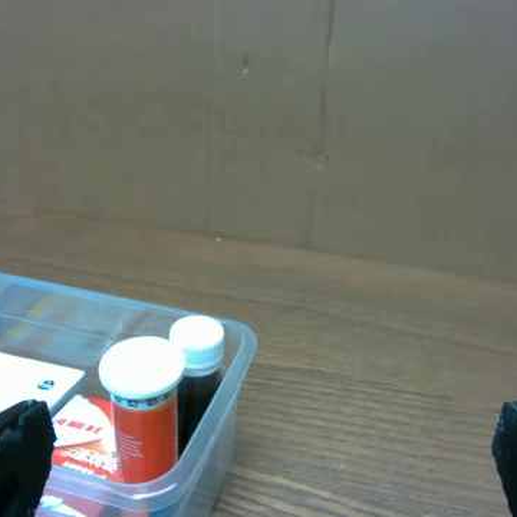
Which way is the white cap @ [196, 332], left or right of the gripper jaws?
left
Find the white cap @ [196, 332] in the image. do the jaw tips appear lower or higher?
lower
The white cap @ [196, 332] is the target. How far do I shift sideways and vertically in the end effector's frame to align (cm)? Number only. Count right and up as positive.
[-4.0, -7.1]
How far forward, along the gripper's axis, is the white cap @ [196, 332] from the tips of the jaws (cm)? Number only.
14.1
